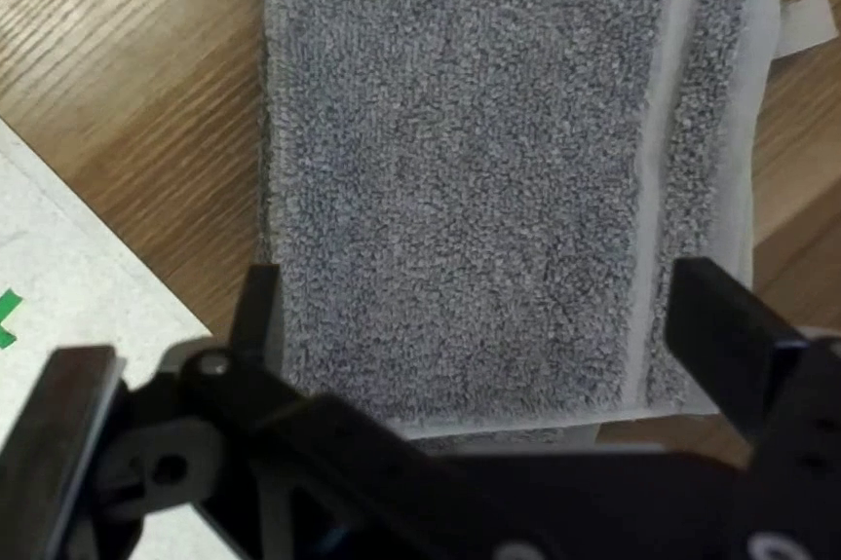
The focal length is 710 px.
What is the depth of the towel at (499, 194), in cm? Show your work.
Real size: about 17.7 cm
Edge pixels: (264, 192), (752, 198)
Apparent size = sqrt((752 - 264)^2 + (198 - 192)^2) = 488 px
Depth = focal length * real size / apparent size = 710 * 17.7 / 488 = 25.8 cm
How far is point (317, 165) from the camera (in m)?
0.253
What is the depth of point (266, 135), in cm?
25.2
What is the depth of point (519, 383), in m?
0.275
